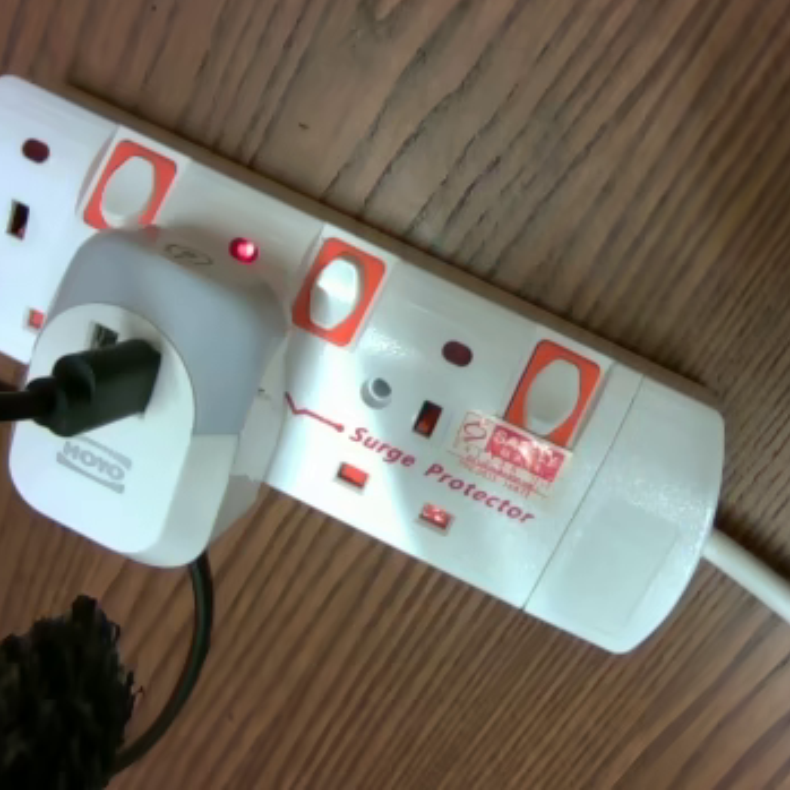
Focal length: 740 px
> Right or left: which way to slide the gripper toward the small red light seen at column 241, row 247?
Left
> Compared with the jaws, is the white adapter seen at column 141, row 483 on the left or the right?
Left
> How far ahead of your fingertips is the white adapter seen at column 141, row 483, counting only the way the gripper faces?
2.1 in
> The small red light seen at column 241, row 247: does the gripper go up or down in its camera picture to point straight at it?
Up
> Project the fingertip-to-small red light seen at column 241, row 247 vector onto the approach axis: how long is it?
3.7 in
